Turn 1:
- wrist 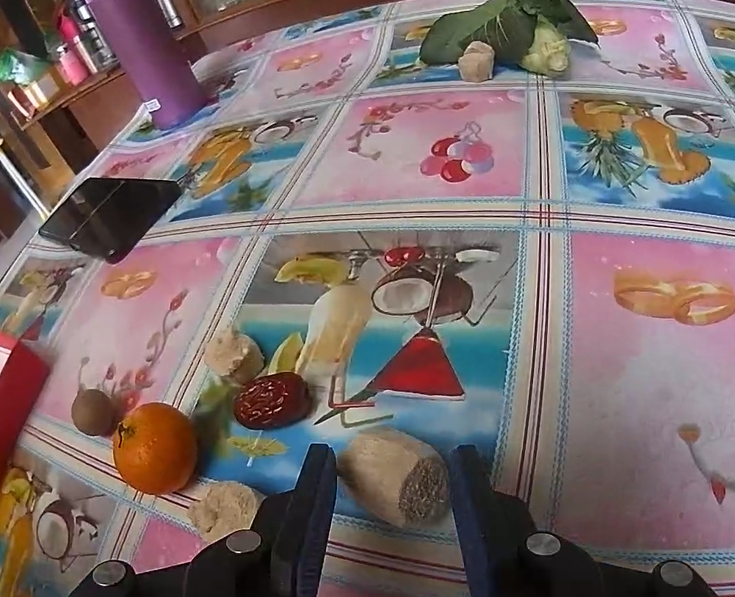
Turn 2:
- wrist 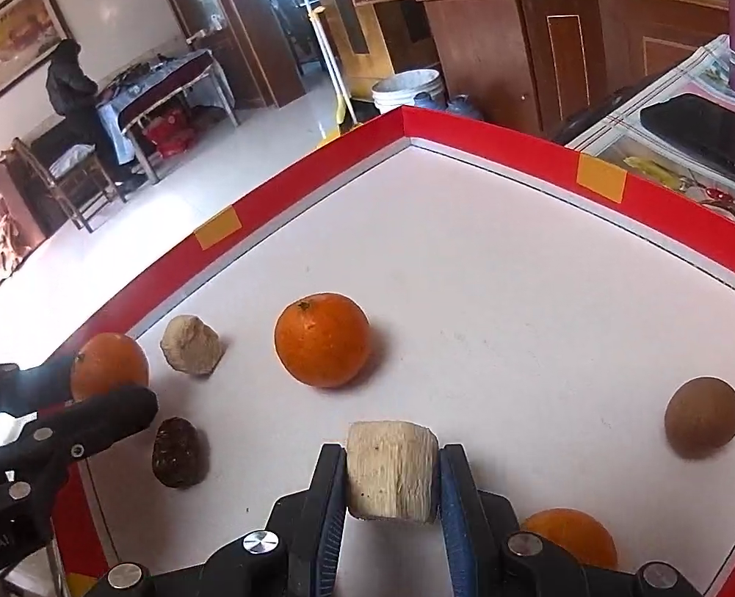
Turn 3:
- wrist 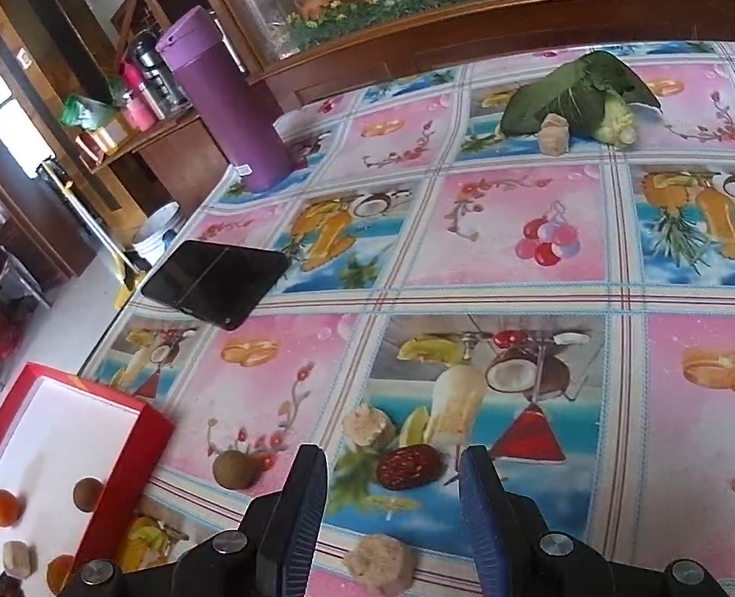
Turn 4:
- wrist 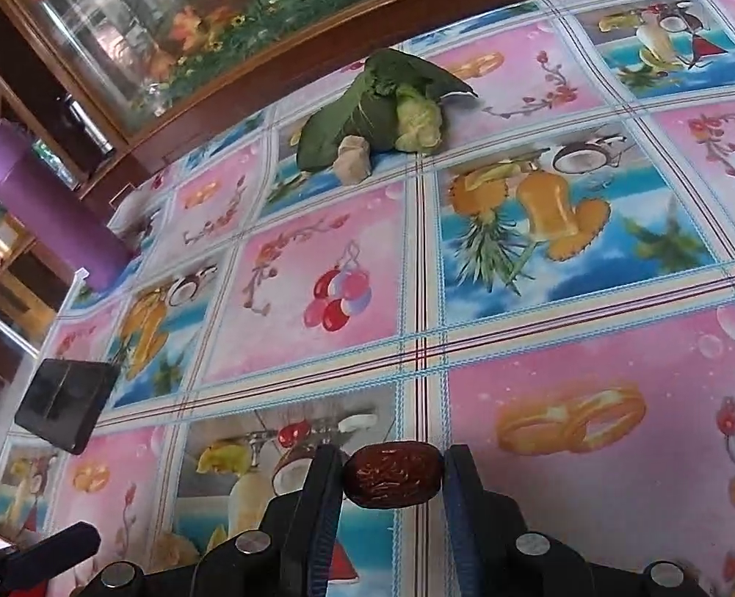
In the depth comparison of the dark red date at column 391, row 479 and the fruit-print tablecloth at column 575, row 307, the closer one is the dark red date.
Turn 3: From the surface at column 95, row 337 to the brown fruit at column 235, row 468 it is 101.4 inches.
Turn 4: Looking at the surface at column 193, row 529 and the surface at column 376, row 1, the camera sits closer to the surface at column 193, row 529.
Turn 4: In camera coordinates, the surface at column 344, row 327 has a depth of 8.8 inches.
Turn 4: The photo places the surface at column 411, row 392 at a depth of 7.1 inches.
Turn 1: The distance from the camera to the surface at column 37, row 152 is 67.0 inches.
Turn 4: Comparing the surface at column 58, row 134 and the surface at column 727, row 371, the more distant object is the surface at column 58, row 134.
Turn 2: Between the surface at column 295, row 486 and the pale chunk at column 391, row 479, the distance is 2.0 inches.
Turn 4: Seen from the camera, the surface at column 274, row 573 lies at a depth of 2.7 inches.
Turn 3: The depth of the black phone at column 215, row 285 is 14.5 inches.
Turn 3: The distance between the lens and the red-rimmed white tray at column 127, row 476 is 9.6 inches.
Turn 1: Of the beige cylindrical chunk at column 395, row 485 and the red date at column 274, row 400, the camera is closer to the beige cylindrical chunk.
